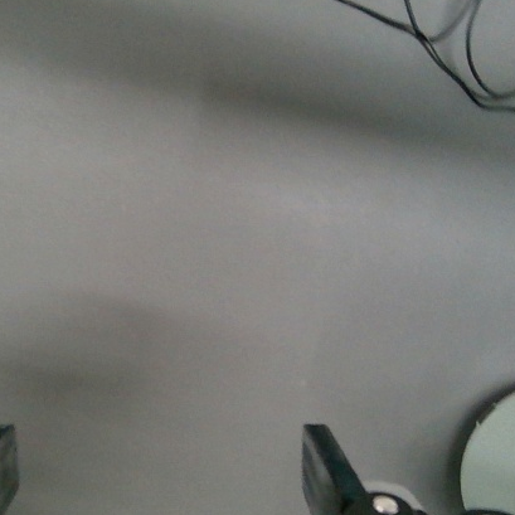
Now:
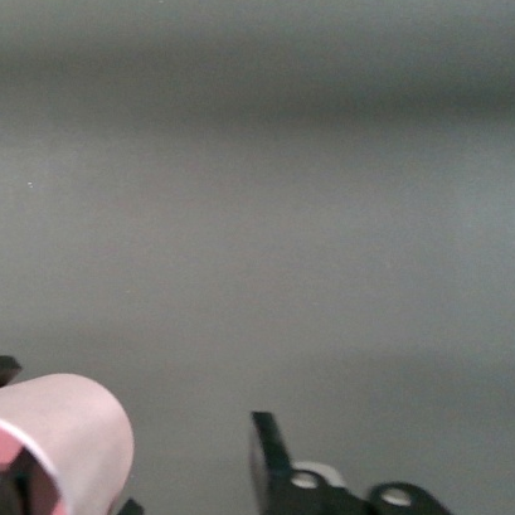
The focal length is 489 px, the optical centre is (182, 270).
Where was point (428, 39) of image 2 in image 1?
[189, 31]
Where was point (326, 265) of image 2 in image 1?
[73, 196]
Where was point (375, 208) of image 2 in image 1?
[121, 158]
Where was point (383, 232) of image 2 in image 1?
[123, 179]
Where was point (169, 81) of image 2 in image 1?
out of view
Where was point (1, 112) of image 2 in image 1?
out of view
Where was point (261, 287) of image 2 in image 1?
[17, 203]
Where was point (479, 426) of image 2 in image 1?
[166, 356]
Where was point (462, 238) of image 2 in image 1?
[183, 199]
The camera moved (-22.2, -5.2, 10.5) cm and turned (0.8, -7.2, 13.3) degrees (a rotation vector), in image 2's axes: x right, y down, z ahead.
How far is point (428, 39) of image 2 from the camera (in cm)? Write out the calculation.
Same point in image 1: (189, 31)
Lens distortion: small
Corrected for the turn = (189, 31) rotated by (-0.8, 7.2, -13.3) degrees = (196, 36)
Shift in x = 196 - 428 = -232 px
Pixels from centre = 196 - 182 = 14 px
Depth = (focal length × move right - pixels from centre × move ahead) / shift = (489 × (-22.2) - 14 × 10.5) / (-232) = (-10855.8 - 147) / (-232) = -11002.8 / (-232) = 47.4 cm
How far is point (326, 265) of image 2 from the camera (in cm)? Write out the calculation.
Same point in image 1: (73, 196)
Lens distortion: small
Corrected for the turn = (73, 196) rotated by (-0.8, 7.2, -13.3) degrees = (123, 224)
Shift in x = 123 - 326 = -203 px
Pixels from centre = 123 - 182 = -59 px
Depth = (focal length × move right - pixels from centre × move ahead) / shift = (489 × (-22.2) - (-59) × 10.5) / (-203) = (-10855.8 - (-619.5)) / (-203) = -10236.3 / (-203) = 50.4 cm
